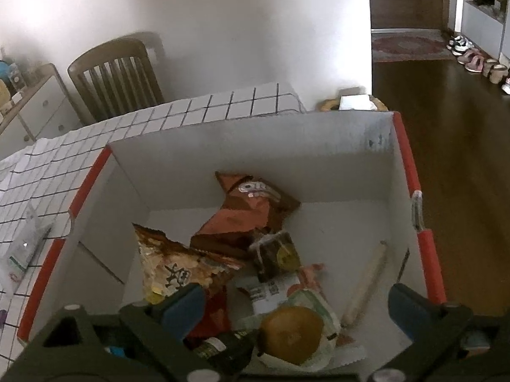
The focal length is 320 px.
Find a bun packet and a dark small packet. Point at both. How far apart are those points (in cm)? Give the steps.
Bun packet: at (292, 328), depth ≈ 19.5 cm
Dark small packet: at (275, 256), depth ≈ 23.5 cm
Offset in the image plane ≈ 4.4 cm
Depth offset = 23.5 − 19.5 = 4.0 cm
Total distance = √(offset in the image plane² + depth offset²) = √(4.4² + 4.0²) = 5.9 cm
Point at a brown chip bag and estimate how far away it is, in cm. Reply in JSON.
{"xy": [245, 209], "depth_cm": 25.8}
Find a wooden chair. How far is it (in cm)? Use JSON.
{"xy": [114, 78], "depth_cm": 103.4}
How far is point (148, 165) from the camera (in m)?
0.297
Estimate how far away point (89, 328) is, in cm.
6.7
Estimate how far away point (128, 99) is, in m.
1.101
